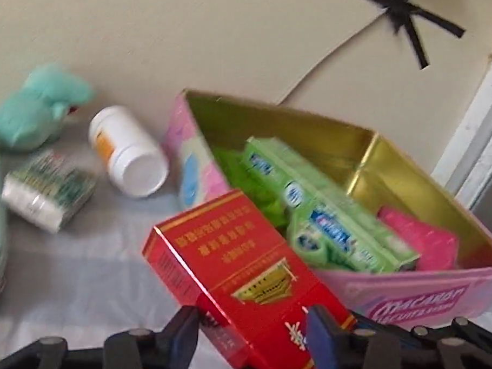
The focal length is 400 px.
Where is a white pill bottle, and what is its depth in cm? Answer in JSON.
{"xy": [136, 162], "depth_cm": 33.3}
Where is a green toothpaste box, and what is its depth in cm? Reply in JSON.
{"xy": [331, 231], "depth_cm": 33.7}
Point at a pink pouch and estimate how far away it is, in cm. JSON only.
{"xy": [437, 245], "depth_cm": 37.8}
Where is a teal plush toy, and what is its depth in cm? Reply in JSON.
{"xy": [31, 116], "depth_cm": 33.2}
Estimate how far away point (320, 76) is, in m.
0.524
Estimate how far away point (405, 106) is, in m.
0.605
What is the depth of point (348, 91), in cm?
55.3
